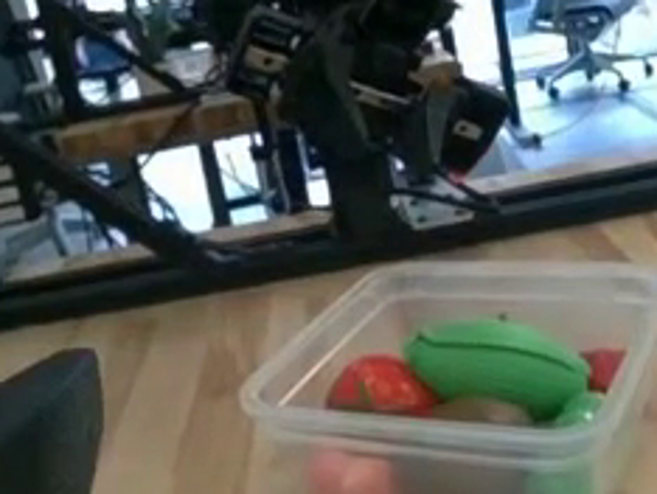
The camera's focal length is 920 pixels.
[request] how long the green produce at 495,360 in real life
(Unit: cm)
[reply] Somewhere around 8.5 centimeters.
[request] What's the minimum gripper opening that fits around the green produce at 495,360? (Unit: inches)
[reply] I'd say 1.5 inches.
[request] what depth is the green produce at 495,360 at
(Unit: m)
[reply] Somewhere near 0.432 meters.
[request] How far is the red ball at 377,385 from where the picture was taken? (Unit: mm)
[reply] Approximately 443 millimeters.
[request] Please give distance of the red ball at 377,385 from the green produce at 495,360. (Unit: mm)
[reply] It comes to 58 millimeters.
